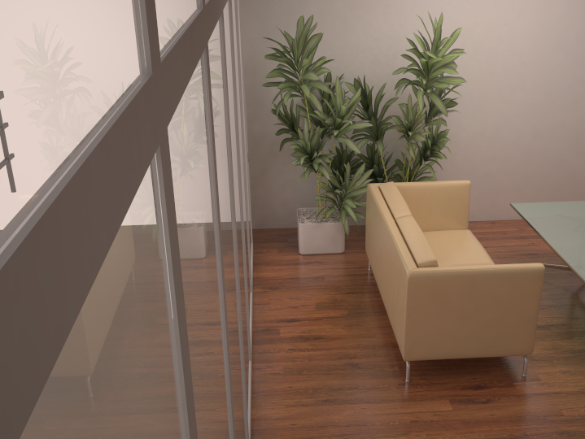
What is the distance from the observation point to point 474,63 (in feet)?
22.3

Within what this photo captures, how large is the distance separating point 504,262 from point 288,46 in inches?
109

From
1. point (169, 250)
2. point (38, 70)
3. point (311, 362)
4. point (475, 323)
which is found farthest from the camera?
point (311, 362)

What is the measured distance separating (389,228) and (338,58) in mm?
2273

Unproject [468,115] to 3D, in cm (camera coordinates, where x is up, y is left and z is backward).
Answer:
(100, -169, -695)

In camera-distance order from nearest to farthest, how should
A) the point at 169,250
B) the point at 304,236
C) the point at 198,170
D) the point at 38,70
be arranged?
the point at 38,70, the point at 169,250, the point at 198,170, the point at 304,236

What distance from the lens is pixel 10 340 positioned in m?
0.41

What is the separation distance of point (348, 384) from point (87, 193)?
166 inches

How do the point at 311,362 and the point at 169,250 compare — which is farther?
the point at 311,362

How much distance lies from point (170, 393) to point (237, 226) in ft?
8.77

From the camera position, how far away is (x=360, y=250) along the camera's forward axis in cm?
669

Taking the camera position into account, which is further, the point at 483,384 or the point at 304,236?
the point at 304,236

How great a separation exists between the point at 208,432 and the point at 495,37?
19.3 ft

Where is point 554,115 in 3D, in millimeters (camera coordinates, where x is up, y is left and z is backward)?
(1006, -2533, -6992)

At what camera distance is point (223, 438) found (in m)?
2.08

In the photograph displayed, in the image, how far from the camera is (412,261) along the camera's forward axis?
4507 mm

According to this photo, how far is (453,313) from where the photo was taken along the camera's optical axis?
447cm

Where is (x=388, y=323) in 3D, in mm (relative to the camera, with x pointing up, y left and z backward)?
(-786, -727, -5387)

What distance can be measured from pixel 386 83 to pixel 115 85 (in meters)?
6.22

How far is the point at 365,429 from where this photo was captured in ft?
13.7

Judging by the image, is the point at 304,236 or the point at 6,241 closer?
the point at 6,241

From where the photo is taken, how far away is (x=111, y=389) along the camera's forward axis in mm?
688

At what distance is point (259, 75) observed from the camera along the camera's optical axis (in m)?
6.74
